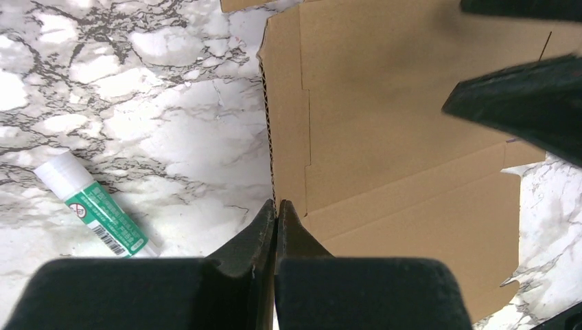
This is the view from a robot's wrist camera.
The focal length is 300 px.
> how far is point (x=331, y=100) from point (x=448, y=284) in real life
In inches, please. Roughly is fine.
6 in
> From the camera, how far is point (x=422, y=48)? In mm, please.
180 mm
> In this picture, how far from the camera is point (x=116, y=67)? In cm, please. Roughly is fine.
17 cm
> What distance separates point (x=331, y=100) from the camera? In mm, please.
165 mm
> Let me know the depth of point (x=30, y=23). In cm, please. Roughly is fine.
16 cm
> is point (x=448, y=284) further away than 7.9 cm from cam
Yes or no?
no
